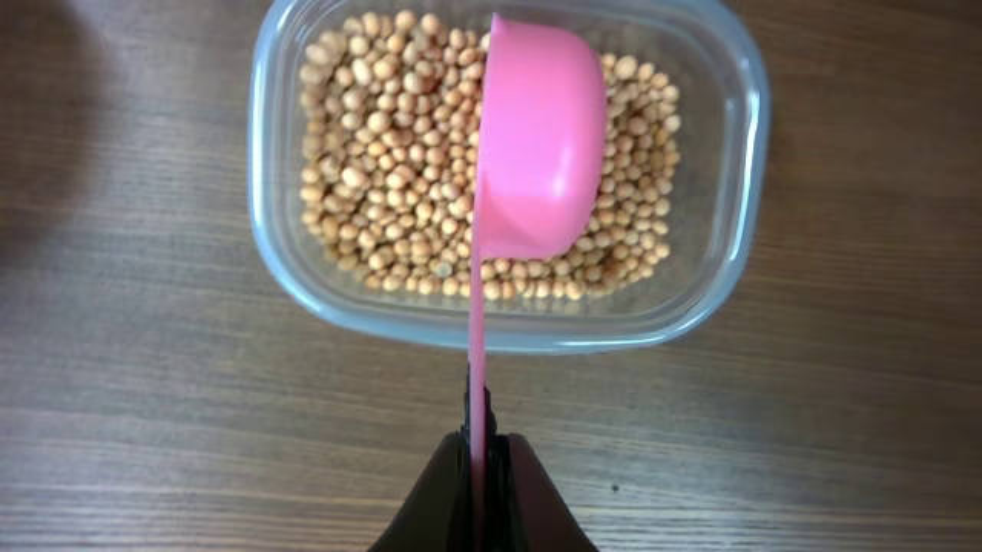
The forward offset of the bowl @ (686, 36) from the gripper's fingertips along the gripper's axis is 4 inches.
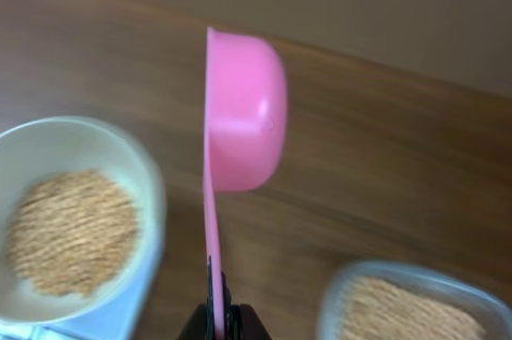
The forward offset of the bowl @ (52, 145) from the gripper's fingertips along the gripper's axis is 9 inches.
